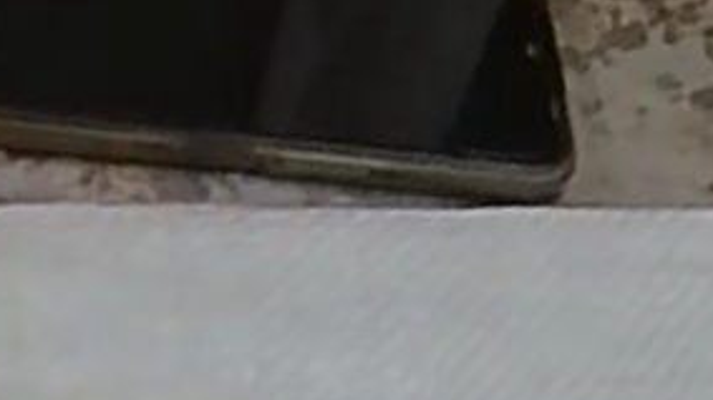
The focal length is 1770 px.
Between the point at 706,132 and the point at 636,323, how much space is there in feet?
0.226

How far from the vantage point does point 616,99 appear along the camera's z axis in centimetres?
40.5

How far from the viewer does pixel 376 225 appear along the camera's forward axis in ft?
1.159

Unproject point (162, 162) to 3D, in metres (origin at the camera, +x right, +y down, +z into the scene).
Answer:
(-0.039, -0.008, 0.358)

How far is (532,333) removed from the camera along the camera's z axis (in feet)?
1.133

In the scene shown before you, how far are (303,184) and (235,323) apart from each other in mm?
46

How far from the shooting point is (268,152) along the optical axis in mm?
360

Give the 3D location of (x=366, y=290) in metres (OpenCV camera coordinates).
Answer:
(0.002, 0.017, 0.340)

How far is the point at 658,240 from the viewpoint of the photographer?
1.207ft

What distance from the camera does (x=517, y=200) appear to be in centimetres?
36.7

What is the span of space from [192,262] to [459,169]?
65mm

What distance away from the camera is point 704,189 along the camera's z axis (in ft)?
1.274

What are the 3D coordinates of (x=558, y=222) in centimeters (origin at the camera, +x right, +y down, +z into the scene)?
(4.1, 0.5, 36.6)

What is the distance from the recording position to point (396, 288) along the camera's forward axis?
1.125 ft

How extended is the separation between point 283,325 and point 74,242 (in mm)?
43

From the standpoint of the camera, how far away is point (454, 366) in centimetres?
33.6
